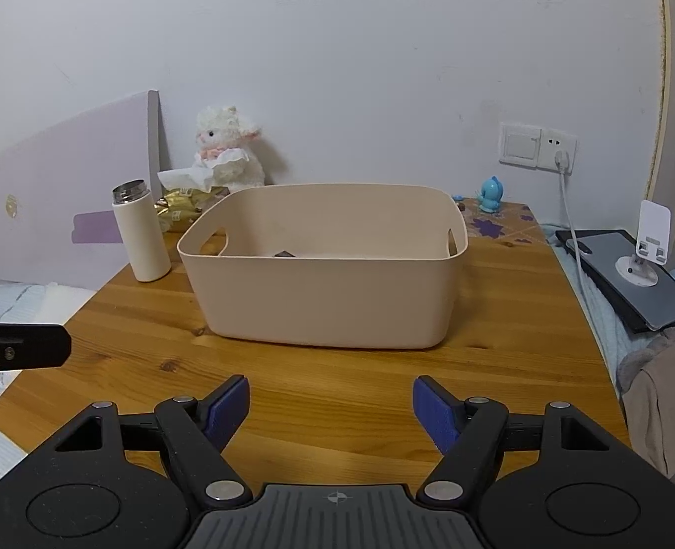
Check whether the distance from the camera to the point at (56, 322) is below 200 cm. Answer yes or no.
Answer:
Yes.
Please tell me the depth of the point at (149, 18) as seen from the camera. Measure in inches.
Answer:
26.0 in.
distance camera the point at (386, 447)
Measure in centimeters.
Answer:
28.7 cm.
